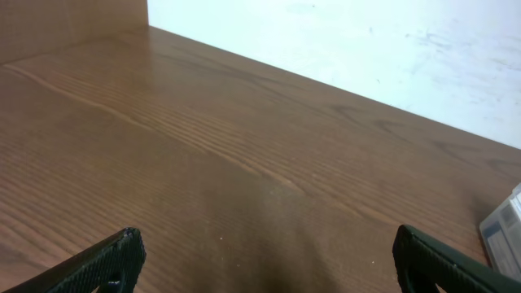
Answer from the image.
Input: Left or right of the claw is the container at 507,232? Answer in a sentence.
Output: The container at 507,232 lies to the gripper's right.
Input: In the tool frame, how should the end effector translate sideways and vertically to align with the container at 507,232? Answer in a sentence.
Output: The in-plane displacement from the gripper axis to the container at 507,232 amounts to 26.7 cm right and 13.7 cm down.
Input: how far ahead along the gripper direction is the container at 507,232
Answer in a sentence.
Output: Along the tool axis, the container at 507,232 sits beyond the tool tip by 14.5 cm.
